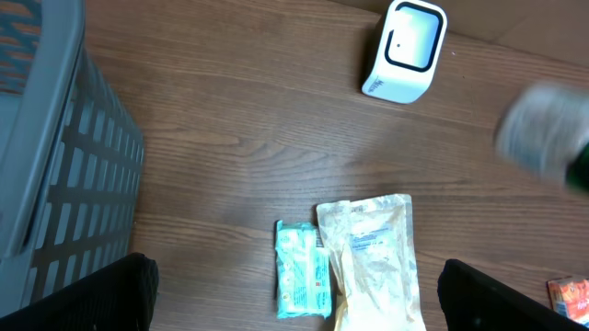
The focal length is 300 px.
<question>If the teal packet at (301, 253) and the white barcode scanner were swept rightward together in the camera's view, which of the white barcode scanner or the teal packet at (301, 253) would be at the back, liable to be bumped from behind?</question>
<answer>the teal packet</answer>
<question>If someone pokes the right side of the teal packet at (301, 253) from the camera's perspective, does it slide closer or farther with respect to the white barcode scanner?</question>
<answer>farther</answer>
